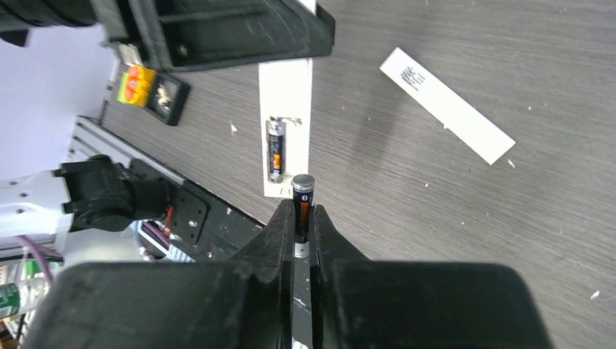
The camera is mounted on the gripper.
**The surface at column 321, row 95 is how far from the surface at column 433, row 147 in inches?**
Around 5.7 inches, point to point.

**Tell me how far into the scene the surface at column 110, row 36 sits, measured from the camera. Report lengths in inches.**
5.5 inches or so.

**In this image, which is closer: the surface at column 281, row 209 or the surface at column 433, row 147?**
That's the surface at column 281, row 209.

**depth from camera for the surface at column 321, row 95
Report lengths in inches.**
Roughly 14.9 inches.

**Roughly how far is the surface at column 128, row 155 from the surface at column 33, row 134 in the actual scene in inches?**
Just about 8.4 inches.

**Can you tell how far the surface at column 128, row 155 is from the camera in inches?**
Roughly 21.9 inches from the viewpoint.

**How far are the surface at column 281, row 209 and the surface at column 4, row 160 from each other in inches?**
27.7 inches or so.

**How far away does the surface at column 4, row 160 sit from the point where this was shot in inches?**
22.5 inches.

